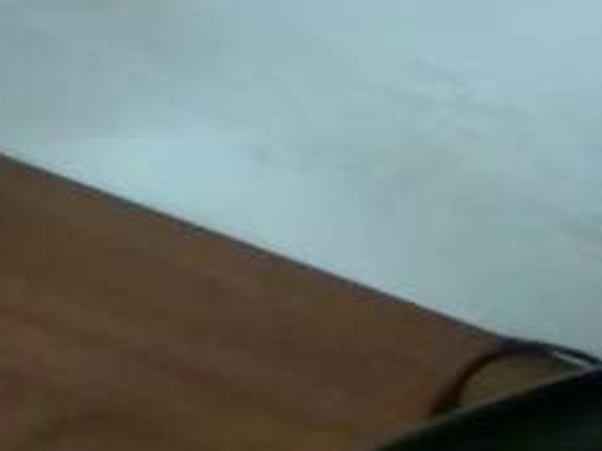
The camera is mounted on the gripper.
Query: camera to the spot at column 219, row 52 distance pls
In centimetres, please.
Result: 46.3
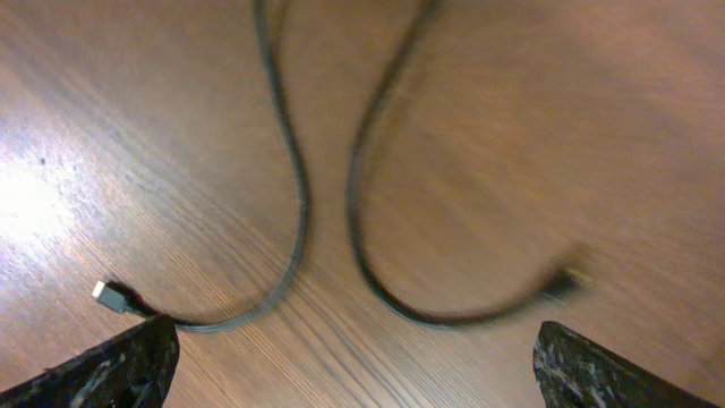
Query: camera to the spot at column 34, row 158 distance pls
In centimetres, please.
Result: 28.1
